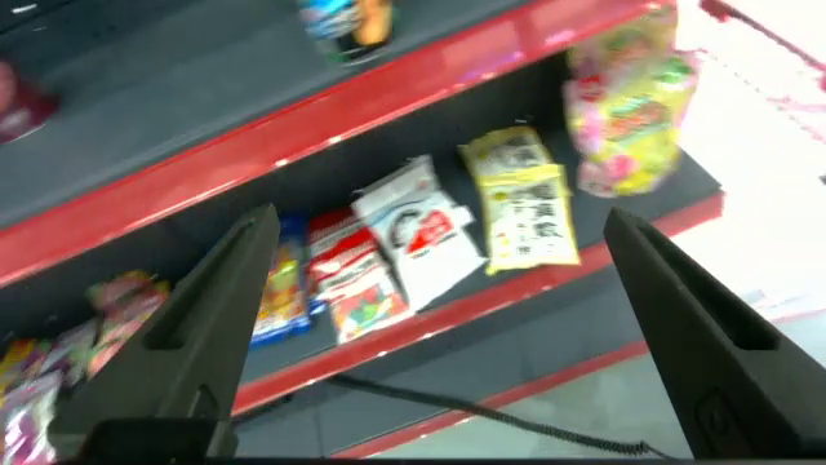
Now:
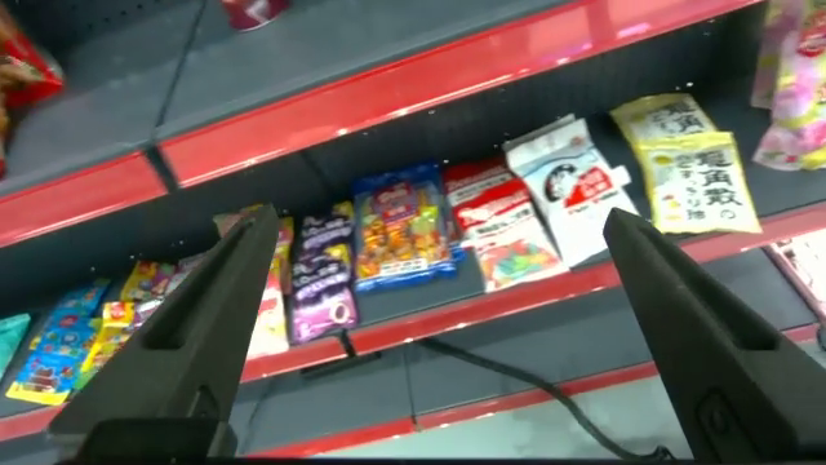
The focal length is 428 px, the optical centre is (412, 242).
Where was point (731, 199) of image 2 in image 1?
[553, 232]
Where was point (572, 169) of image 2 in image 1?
[415, 214]
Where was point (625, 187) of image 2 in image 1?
[464, 228]
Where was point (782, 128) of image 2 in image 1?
[589, 162]
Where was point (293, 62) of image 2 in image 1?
[27, 186]
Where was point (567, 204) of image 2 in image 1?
[410, 250]
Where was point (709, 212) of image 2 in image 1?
[535, 247]
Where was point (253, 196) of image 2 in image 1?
[123, 265]
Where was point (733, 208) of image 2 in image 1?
[556, 241]
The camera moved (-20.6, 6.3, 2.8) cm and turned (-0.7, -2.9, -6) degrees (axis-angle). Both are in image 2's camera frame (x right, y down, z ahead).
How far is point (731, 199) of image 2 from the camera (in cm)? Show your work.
Match in image 1: (553, 232)
Lens distortion: small
With the camera's turn undone = (553, 232) rotated by (0.7, 2.9, 6) degrees = (578, 243)
Disparity in x = 578 - 731 = -153 px
Pixels from centre = 578 - 412 = 166 px
Depth = (focal length × move right - pixels from centre × move ahead) / disparity = (428 × (-20.6) - 166 × 2.8) / (-153) = (-8816.8 - 464.8) / (-153) = -9281.6 / (-153) = 60.7 cm
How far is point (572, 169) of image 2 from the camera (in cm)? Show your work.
Match in image 1: (415, 214)
Lens distortion: small
With the camera's turn undone = (415, 214) rotated by (0.7, 2.9, 6) degrees = (440, 210)
Disparity in x = 440 - 572 = -132 px
Pixels from centre = 440 - 412 = 28 px
Depth = (focal length × move right - pixels from centre × move ahead) / disparity = (428 × (-20.6) - 28 × 2.8) / (-132) = (-8816.8 - 78.4) / (-132) = -8895.2 / (-132) = 67.4 cm
